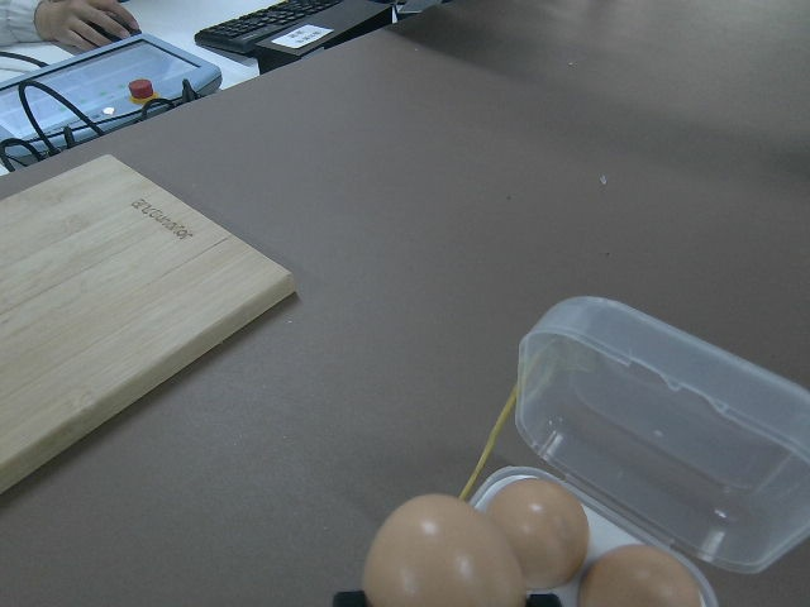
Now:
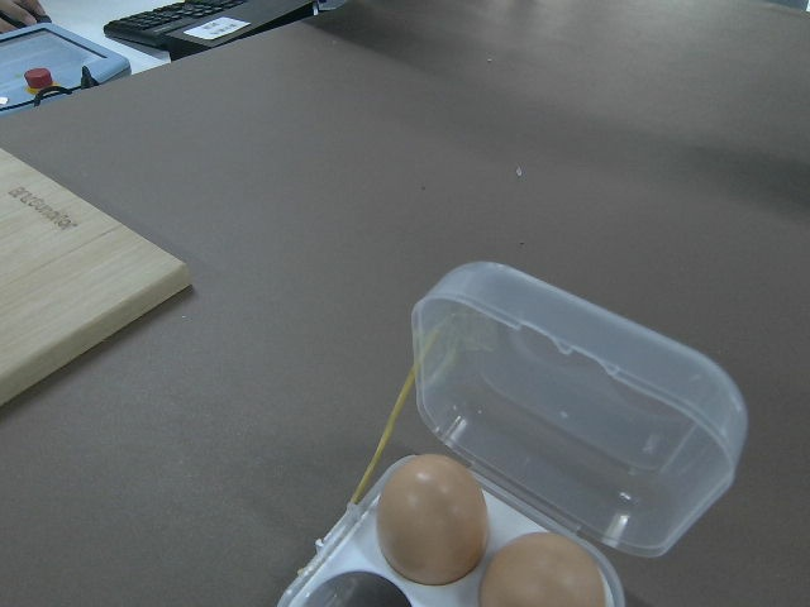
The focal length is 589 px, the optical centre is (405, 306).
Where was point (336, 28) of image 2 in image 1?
[417, 35]
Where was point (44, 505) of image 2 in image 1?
[179, 491]
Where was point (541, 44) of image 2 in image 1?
[623, 45]
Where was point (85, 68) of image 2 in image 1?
[186, 82]
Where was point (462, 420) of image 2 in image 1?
[558, 435]
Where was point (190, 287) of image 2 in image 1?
[294, 294]
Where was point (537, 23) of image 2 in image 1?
[619, 22]
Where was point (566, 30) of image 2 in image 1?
[649, 30]
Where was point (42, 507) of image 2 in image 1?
[177, 494]
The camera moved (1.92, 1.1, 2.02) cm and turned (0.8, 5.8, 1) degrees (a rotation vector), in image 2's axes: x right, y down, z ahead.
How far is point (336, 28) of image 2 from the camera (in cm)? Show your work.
Same point in image 1: (417, 35)
Lens distortion: small
Without the rotation = (417, 35) rotated by (-0.8, -5.8, -1) degrees = (353, 44)
Parallax in x = 353 - 336 = 17 px
Pixels from centre = 353 - 405 = -52 px
Depth = (focal length * move right - pixels from centre * move ahead) / parallax = (589 * 1.92 - (-52) * 2.02) / 17 = (1130.88 - (-105.04)) / 17 = 1235.92 / 17 = 72.7 cm
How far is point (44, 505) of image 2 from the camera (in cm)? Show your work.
Same point in image 1: (179, 491)
Lens distortion: small
Without the rotation = (179, 491) rotated by (-0.8, -5.8, -1) degrees = (110, 513)
Parallax in x = 110 - 44 = 66 px
Pixels from centre = 110 - 405 = -295 px
Depth = (focal length * move right - pixels from centre * move ahead) / parallax = (589 * 1.92 - (-295) * 2.02) / 66 = (1130.88 - (-595.9)) / 66 = 1726.78 / 66 = 26.2 cm
